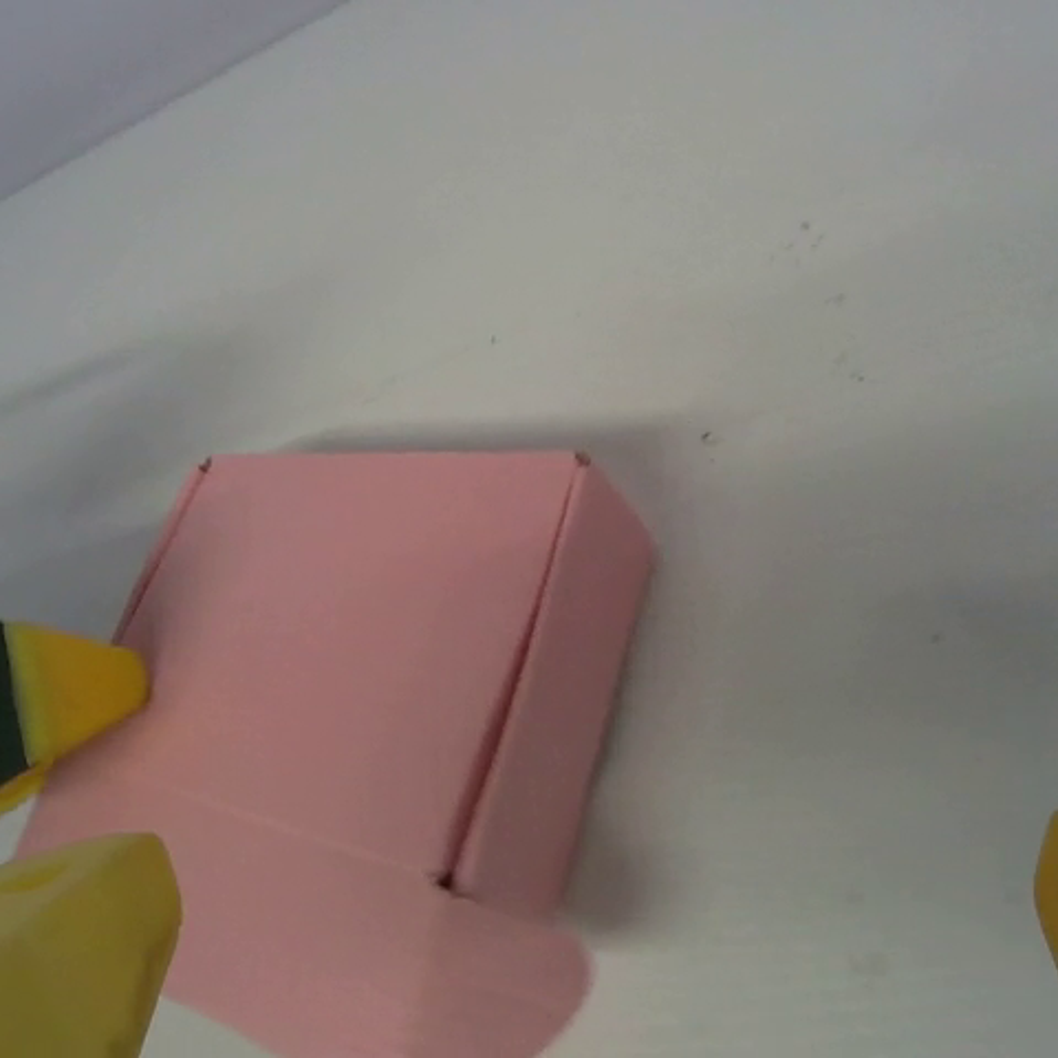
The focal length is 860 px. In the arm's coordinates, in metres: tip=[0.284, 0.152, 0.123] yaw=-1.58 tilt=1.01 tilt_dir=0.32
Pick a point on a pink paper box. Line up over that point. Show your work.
Pink paper box: pixel (378, 640)
Going straight down, the gripper lands at: (836, 909)
Gap right in the image ≈ -0.085 m
Gap up in the image ≈ 0.057 m
Image right, in the arm's axes = (cos(yaw), sin(yaw)) = (cos(-1.58), sin(-1.58)) = (-0.009, -1.000)
Image up, in the arm's axes = (-sin(yaw), cos(yaw)) = (1.000, -0.009)
Move = gap right × image right + gap up × image up = -0.085 × (-0.009, -1.000) + 0.057 × (1.000, -0.009) = (0.058, 0.084) m
Target = tip + move = (0.284, 0.152) + (0.058, 0.084) = (0.342, 0.236) m
Distance to move = √(0.058² + 0.084²) = 0.102 m
Already lined up (within 0.02 m)? 0.102 ≥ 0.02, so no
